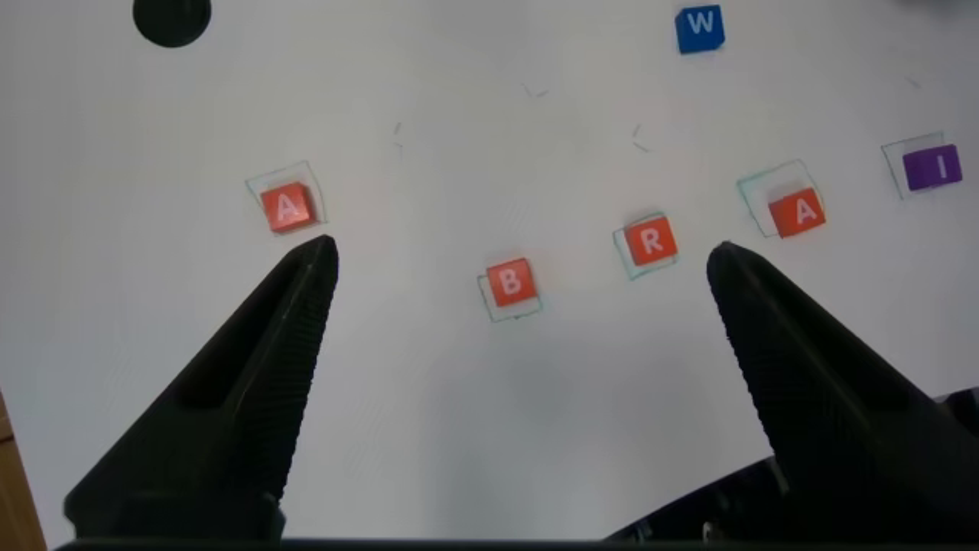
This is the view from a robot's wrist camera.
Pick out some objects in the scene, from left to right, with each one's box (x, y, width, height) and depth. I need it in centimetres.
- red letter block: [262, 182, 53, 52], 35.6 cm
- red letter block: [486, 259, 51, 49], 35.9 cm
- red letter block: [626, 217, 52, 49], 36.4 cm
- blue letter block: [675, 5, 50, 49], 37.0 cm
- red letter block: [769, 188, 57, 49], 36.8 cm
- purple letter block: [903, 144, 59, 47], 37.5 cm

